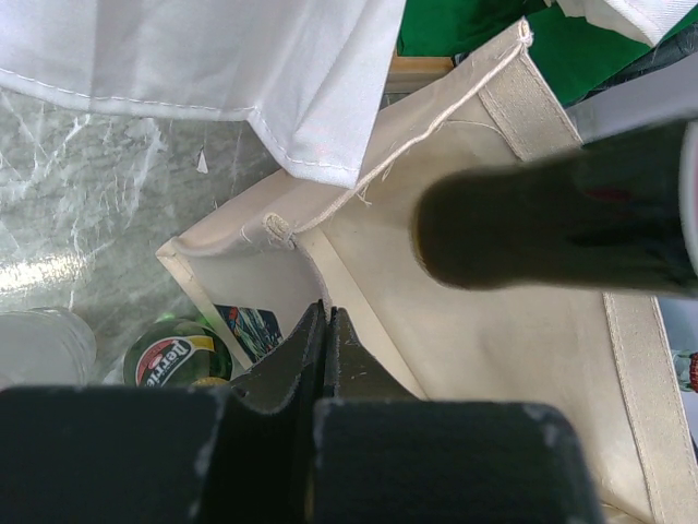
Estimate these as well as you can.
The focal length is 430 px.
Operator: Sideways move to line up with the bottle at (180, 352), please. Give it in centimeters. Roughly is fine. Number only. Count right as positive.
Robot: -9
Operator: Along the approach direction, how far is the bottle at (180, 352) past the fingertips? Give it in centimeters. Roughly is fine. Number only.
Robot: 3
